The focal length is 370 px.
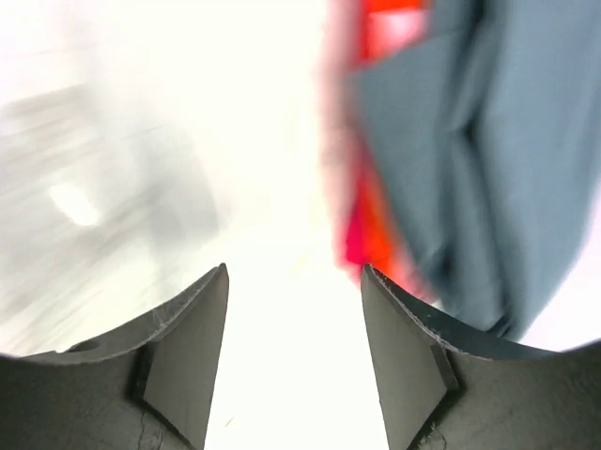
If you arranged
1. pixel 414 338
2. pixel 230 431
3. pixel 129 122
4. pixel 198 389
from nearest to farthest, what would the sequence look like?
pixel 414 338 → pixel 198 389 → pixel 129 122 → pixel 230 431

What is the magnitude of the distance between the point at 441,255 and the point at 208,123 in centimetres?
12.2

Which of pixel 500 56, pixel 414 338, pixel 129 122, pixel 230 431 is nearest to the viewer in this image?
pixel 414 338

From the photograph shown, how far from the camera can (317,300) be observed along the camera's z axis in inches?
8.64

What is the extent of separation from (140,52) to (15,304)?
0.309 feet

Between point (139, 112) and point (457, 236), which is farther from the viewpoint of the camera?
point (457, 236)

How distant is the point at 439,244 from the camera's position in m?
0.17

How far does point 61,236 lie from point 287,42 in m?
0.12

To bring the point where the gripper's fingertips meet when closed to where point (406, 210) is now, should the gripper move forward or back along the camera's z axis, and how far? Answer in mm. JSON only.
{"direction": "forward", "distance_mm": 21}

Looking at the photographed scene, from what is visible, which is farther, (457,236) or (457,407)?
(457,236)

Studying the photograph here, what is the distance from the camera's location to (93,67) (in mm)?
119

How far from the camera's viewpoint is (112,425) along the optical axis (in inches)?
2.41

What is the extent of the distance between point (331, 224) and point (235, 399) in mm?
108

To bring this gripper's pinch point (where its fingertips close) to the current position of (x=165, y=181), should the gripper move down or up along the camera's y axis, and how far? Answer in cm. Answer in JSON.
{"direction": "up", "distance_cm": 3.8}

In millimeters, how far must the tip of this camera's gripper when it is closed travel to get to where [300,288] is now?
60

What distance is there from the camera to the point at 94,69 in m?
0.12

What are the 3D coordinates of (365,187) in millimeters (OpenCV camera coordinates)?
(40, -23, 222)

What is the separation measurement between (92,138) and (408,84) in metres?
0.13

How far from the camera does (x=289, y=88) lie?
0.17 metres

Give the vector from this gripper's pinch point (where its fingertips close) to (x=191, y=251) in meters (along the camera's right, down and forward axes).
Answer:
(-0.044, -0.010, 0.007)

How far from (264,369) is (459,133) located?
0.16 metres

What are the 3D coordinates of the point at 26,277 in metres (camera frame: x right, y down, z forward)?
(-0.089, 0.017, 0.118)

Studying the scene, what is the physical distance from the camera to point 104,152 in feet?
0.41

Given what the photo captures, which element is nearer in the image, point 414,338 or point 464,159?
point 414,338

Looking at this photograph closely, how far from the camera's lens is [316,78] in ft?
0.60

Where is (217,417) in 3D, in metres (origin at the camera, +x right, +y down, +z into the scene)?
(-0.041, 0.098, 0.185)

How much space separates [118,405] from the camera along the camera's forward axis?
60mm
